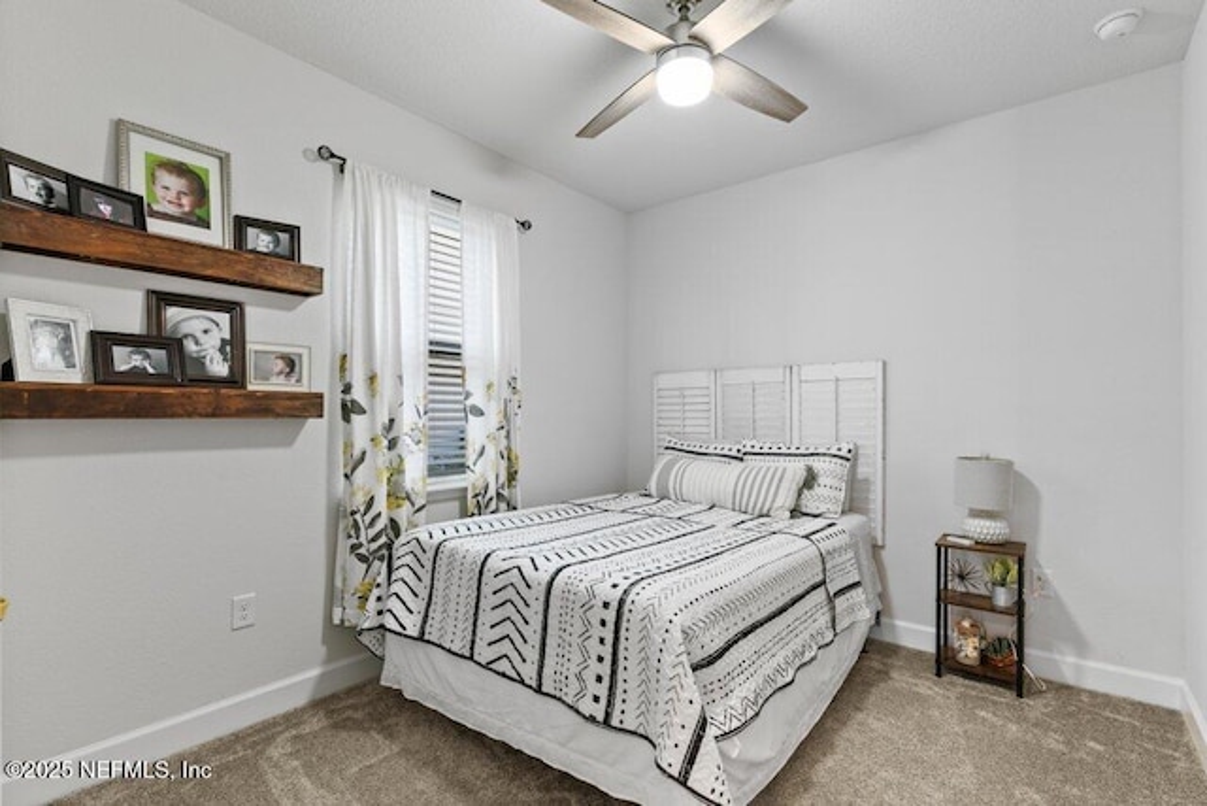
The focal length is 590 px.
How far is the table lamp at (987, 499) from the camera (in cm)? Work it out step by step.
Edge pixels: (983, 456), (983, 543)
Actual size ≈ 37.7 cm
Size in the image = 543 - 456 = 87 px
Depth = focal length × actual size / size in the image = 590 × 37.7 / 87 = 255.7 cm
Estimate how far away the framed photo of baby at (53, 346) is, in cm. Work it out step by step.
Edge pixels: (6, 324), (91, 324)
Actual size ≈ 25.0 cm
Size in the image = 91 - 6 = 85 px
Depth = focal length × actual size / size in the image = 590 × 25.0 / 85 = 173.5 cm
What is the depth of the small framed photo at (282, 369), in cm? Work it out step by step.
Edge pixels: (247, 366), (310, 366)
Actual size ≈ 24.8 cm
Size in the image = 310 - 247 = 63 px
Depth = focal length × actual size / size in the image = 590 × 24.8 / 63 = 232.3 cm
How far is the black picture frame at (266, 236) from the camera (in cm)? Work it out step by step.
Edge pixels: (233, 232), (300, 244)
Actual size ≈ 26.6 cm
Size in the image = √((300 - 233)² + (244 - 232)²) = 68 px
Depth = focal length × actual size / size in the image = 590 × 26.6 / 68 = 230.8 cm
